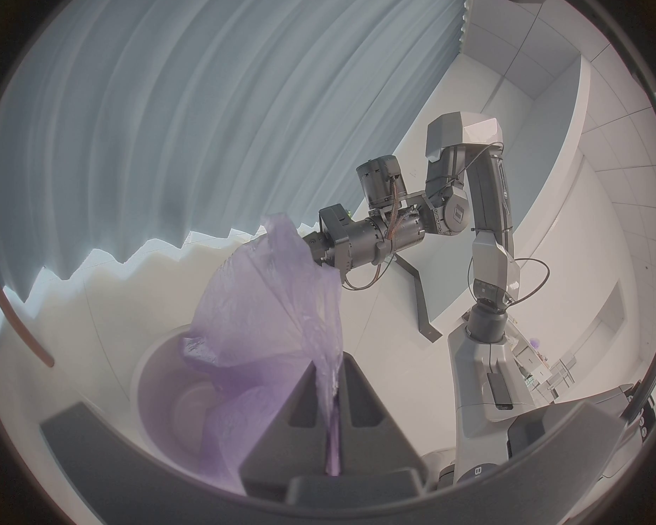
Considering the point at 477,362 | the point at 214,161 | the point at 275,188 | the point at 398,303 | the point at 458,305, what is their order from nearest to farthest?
the point at 477,362 < the point at 214,161 < the point at 275,188 < the point at 458,305 < the point at 398,303

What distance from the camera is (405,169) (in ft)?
5.748

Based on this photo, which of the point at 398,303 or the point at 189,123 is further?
the point at 398,303

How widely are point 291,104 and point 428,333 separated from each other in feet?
4.694

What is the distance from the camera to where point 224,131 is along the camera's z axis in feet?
1.633

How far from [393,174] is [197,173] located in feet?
1.868

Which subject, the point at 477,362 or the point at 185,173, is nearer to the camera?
the point at 477,362

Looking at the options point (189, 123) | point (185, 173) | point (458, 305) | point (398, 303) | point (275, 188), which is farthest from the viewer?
point (398, 303)

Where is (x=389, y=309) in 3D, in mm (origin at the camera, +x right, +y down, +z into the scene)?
(386, 297, 1103)

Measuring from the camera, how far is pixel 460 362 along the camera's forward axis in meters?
0.287

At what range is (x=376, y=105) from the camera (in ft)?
3.040

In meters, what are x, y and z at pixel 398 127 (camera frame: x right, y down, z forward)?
(0.645, -1.236, 1.375)

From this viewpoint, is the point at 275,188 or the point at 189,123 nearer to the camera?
the point at 189,123

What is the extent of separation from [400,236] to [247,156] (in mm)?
646

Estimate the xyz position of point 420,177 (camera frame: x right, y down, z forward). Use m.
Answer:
(0.985, -0.901, 1.718)

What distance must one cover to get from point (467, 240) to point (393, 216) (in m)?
1.489

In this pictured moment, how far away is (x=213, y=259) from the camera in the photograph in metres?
0.686

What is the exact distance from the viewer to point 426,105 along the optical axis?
1400 mm

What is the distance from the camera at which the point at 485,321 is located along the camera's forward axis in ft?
0.928

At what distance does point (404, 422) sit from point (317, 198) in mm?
1303

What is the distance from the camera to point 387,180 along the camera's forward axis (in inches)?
8.56

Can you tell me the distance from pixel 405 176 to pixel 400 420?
202.5cm

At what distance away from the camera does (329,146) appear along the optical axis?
3.061 ft
